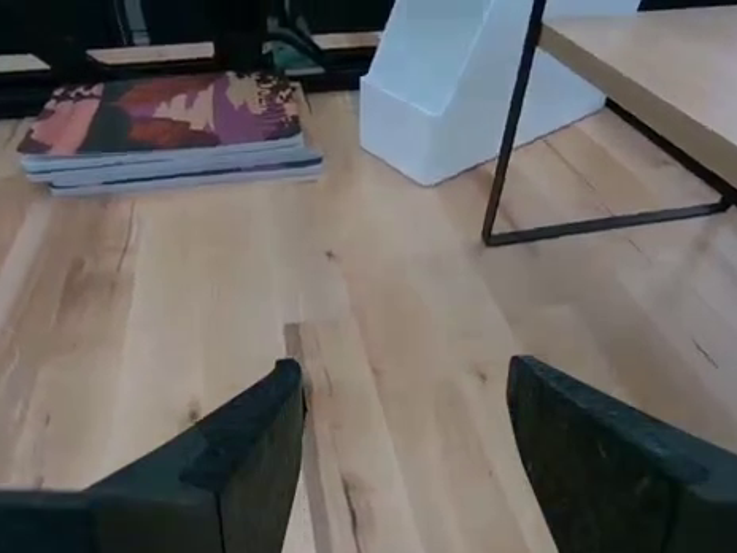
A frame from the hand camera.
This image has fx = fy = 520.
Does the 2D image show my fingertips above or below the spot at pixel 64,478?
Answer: above
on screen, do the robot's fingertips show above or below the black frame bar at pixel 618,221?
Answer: below
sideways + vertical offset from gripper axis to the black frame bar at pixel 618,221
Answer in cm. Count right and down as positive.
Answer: (18.0, 3.3)
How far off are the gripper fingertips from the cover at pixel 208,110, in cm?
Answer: 40.8
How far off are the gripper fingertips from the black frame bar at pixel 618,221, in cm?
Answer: 33.4
